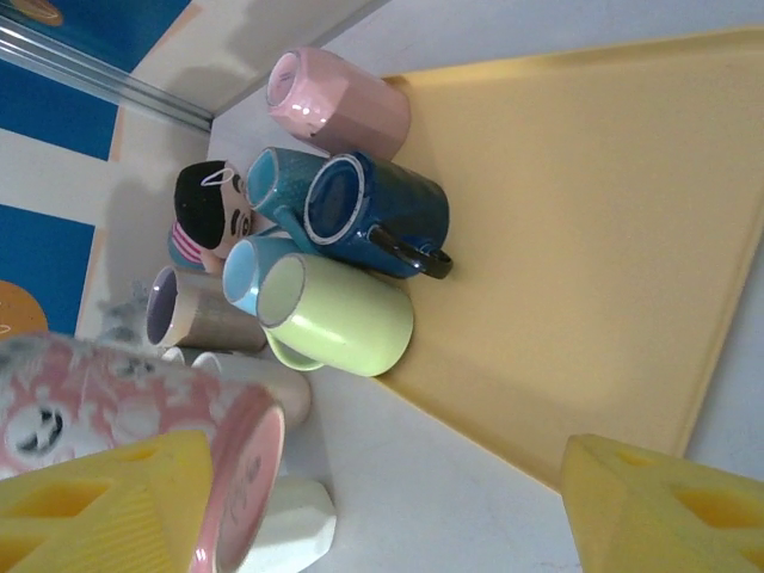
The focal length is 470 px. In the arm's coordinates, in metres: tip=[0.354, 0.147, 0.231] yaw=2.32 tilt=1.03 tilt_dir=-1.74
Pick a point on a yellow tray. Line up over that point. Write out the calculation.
Yellow tray: pixel (601, 172)
Spot straight below the gripper: (677, 436)
Offset right in the picture ≈ -0.019 m
Offset up in the picture ≈ 0.157 m
Picture right, in the arm's axes = (cos(yaw), sin(yaw)) = (cos(2.32), sin(2.32)) = (-0.681, 0.732)
Picture up, in the arm's axes = (-sin(yaw), cos(yaw)) = (-0.732, -0.681)
Move = offset right · picture right + offset up · picture up = -0.019 · (-0.681, 0.732) + 0.157 · (-0.732, -0.681) = (-0.102, -0.121) m
Goal = tip + move = (0.354, 0.147) + (-0.102, -0.121) = (0.252, 0.026) m
Length of the move = √((-0.102)² + (-0.121)²) = 0.158 m
Lined up already (within 0.02 m)? 0.158 ≥ 0.02, so no
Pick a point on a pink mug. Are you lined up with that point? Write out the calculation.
Pink mug: pixel (49, 406)
Spot straight below the gripper: (677, 436)
Offset right in the picture ≈ -0.142 m
Offset up in the picture ≈ 0.010 m
Picture right, in the arm's axes = (cos(yaw), sin(yaw)) = (cos(2.32), sin(2.32)) = (-0.681, 0.732)
Picture up, in the arm's axes = (-sin(yaw), cos(yaw)) = (-0.732, -0.681)
Move = offset right · picture right + offset up · picture up = -0.142 · (-0.681, 0.732) + 0.010 · (-0.732, -0.681) = (0.089, -0.111) m
Goal = tip + move = (0.354, 0.147) + (0.089, -0.111) = (0.443, 0.036) m
Length of the move = √(0.089² + (-0.111)²) = 0.142 m
Lined up (within 0.02 m)? 0.142 ≥ 0.02, so no
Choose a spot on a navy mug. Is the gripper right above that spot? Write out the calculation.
Navy mug: pixel (375, 215)
Spot straight below the gripper: (677, 436)
Offset right in the picture ≈ -0.148 m
Offset up in the picture ≈ 0.146 m
Picture right, in the arm's axes = (cos(yaw), sin(yaw)) = (cos(2.32), sin(2.32)) = (-0.681, 0.732)
Picture up, in the arm's axes = (-sin(yaw), cos(yaw)) = (-0.732, -0.681)
Move = offset right · picture right + offset up · picture up = -0.148 · (-0.681, 0.732) + 0.146 · (-0.732, -0.681) = (-0.006, -0.208) m
Goal = tip + move = (0.354, 0.147) + (-0.006, -0.208) = (0.348, -0.061) m
Length of the move = √((-0.006)² + (-0.208)²) = 0.208 m
Lined up (within 0.02 m)? 0.208 ≥ 0.02, so no
